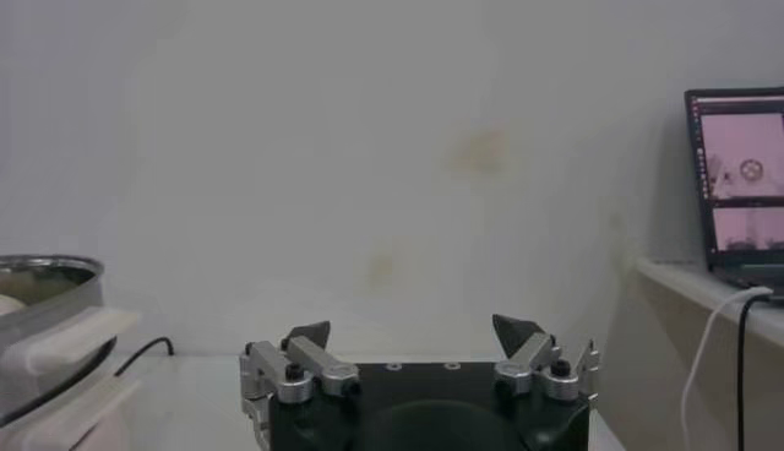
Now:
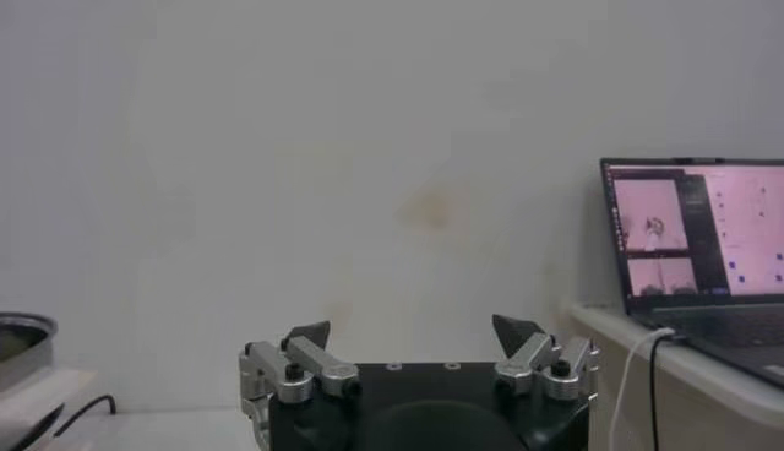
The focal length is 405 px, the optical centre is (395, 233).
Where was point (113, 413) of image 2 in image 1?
[171, 354]
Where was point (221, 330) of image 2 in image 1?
[266, 279]
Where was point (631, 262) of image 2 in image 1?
[717, 212]
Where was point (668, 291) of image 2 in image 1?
[762, 245]
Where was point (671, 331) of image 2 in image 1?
[768, 290]
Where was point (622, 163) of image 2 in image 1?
[714, 95]
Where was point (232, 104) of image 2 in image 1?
[268, 42]
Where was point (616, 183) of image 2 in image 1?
[704, 119]
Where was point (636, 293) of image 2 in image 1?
[721, 247]
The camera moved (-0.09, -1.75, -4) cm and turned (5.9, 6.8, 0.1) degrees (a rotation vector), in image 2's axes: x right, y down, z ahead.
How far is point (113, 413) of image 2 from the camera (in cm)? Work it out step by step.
In image 1: (171, 354)
Lens distortion: small
Without the rotation = (171, 354) rotated by (-5.9, -6.8, -0.1) degrees = (93, 414)
Parallax in x = 93 - 113 = -20 px
Pixels from centre = 93 - 395 = -302 px
Depth = (focal length * move right - pixels from centre * move ahead) / parallax = (405 * (-0.09) - (-302) * (-4)) / (-20) = (-36.45 - 1208) / (-20) = -1244.45 / (-20) = 62.2 cm
